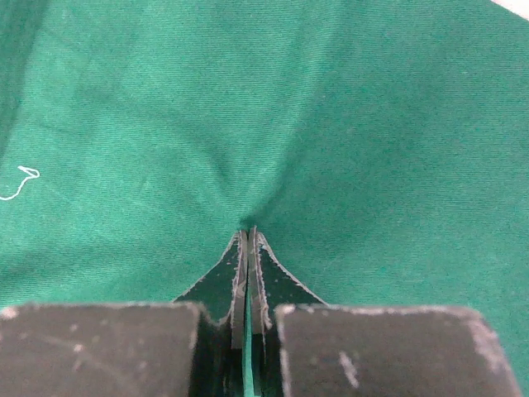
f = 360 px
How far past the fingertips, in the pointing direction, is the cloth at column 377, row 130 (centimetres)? 3.2 cm from the fingertips.
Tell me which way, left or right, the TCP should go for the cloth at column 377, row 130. Looks like right.
